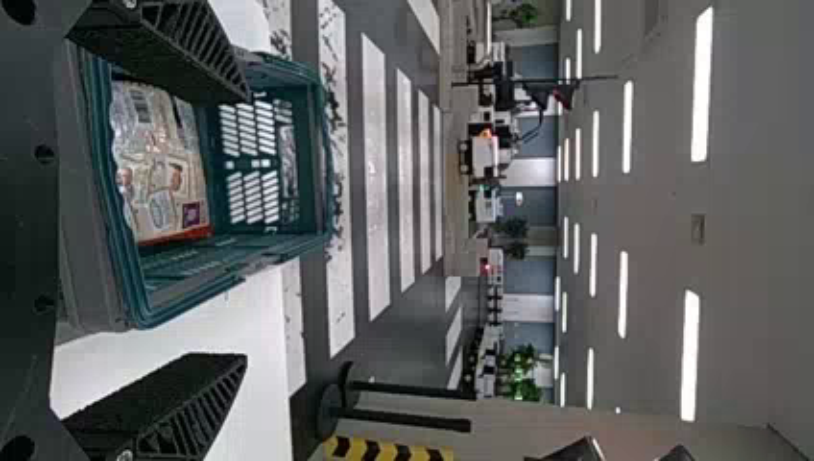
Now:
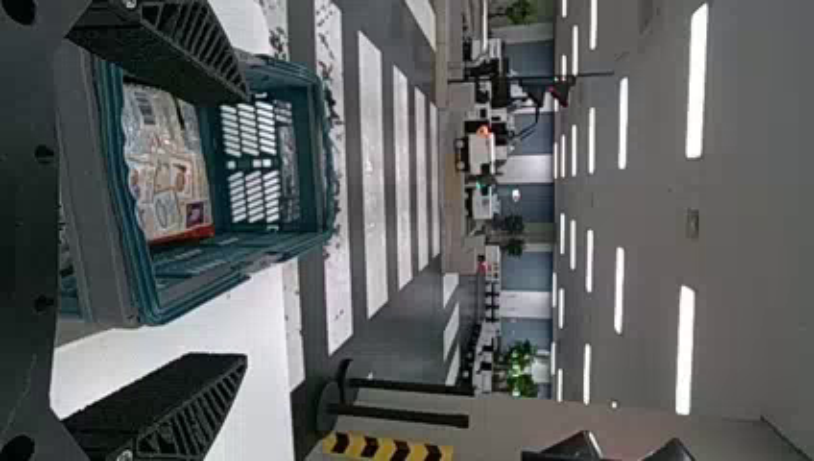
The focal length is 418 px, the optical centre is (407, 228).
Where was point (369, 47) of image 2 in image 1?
[372, 48]
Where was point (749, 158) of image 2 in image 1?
[755, 162]
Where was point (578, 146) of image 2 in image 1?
[582, 150]
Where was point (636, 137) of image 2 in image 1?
[640, 140]
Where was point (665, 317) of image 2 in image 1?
[669, 322]
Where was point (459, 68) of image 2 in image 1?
[463, 71]
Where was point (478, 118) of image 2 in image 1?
[482, 120]
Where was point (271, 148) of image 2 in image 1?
[270, 149]
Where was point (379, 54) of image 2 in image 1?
[382, 56]
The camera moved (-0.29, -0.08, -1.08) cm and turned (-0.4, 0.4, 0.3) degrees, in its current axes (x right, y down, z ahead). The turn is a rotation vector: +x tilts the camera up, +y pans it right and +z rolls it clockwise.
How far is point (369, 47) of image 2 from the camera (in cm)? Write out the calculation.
Same point in image 1: (372, 48)
Lens distortion: small
Without the rotation = (372, 48) rotated by (0.4, -0.4, -0.3) degrees = (368, 45)
Shift in y = 45 - 47 = -2 px, too small to triangulate
Depth by eye ≈ 338.7 cm
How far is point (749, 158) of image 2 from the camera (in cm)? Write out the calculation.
Same point in image 1: (755, 162)
Lens distortion: small
Without the rotation = (755, 162) rotated by (0.4, -0.4, -0.3) degrees = (750, 158)
Shift in x = 750 - 749 = 1 px, too small to triangulate
Depth by eye ≈ 279.6 cm
